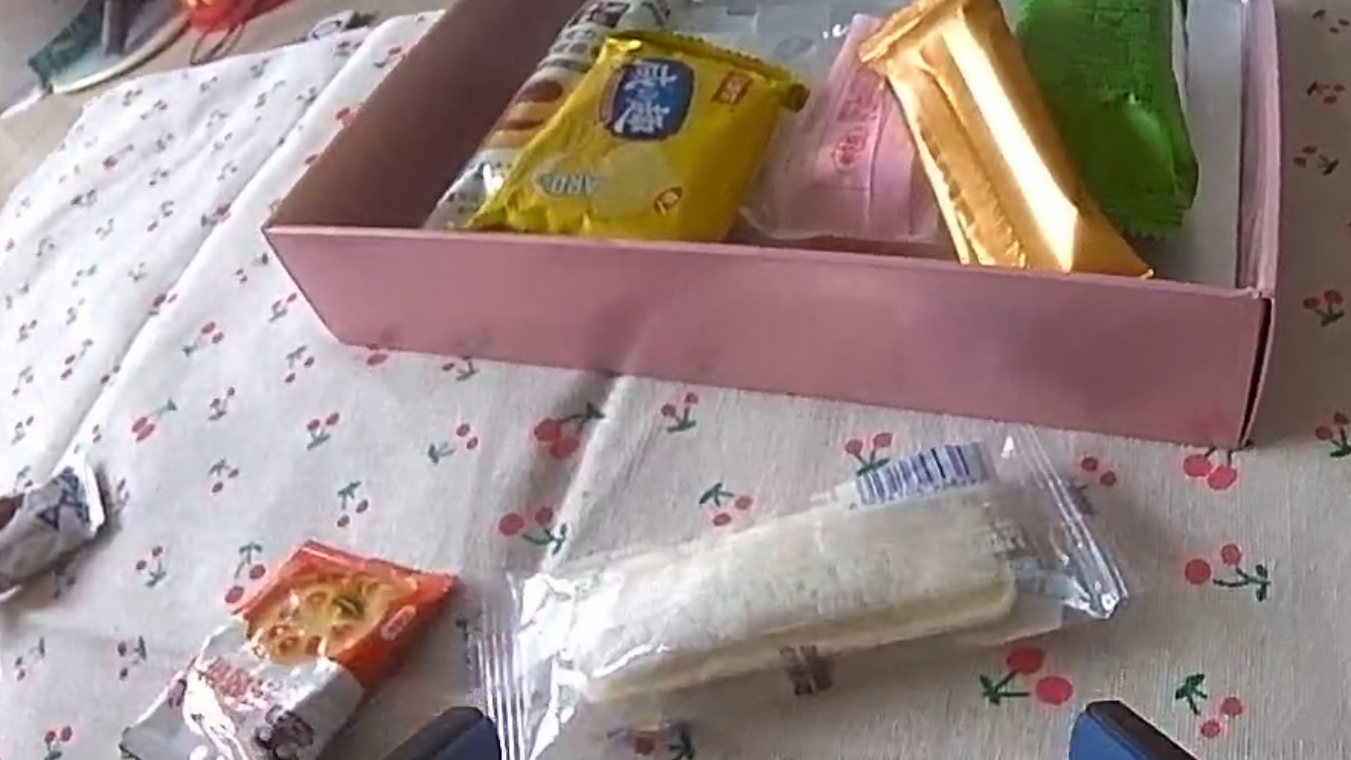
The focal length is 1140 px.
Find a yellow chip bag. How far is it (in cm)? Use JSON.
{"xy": [641, 147], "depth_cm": 26.7}
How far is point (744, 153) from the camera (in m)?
0.272
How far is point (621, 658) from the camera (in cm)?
20.9
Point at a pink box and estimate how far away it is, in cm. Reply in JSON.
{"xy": [770, 322], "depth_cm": 24.3}
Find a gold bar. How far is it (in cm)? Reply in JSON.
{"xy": [991, 147], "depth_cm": 24.4}
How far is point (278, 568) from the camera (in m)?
0.259
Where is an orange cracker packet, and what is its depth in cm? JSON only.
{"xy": [313, 643], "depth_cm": 22.5}
